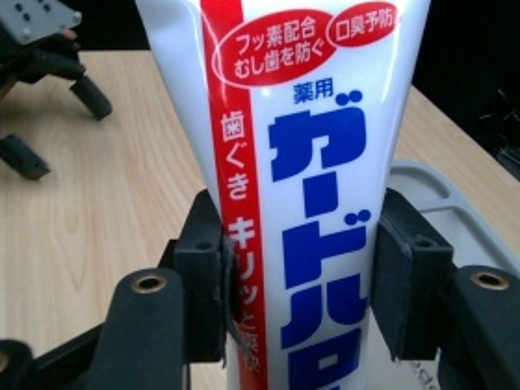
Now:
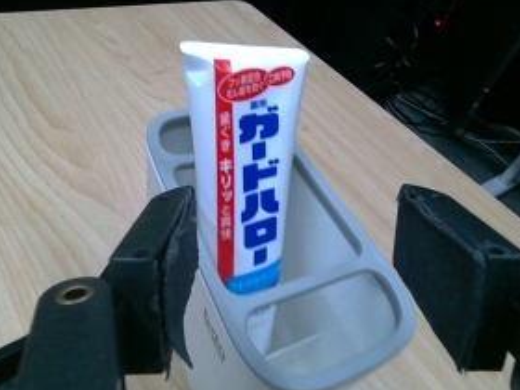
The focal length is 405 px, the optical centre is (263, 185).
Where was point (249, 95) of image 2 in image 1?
moved
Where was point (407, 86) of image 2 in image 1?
[514, 141]
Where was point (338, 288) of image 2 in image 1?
hidden
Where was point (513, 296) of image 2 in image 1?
on the gripper
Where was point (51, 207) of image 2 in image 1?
hidden
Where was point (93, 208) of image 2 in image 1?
hidden
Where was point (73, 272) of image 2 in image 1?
hidden
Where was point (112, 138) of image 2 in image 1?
hidden
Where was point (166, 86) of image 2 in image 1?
hidden
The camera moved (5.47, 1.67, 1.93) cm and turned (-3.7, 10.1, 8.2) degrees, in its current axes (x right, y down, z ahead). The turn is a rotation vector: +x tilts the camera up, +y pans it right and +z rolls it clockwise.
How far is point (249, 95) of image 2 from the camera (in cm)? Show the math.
Match in image 1: it moved, so can't triangulate
Depth: about 15.5 cm
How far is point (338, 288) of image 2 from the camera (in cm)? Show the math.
Match in image 1: hidden, so can't triangulate
Depth: about 18.9 cm
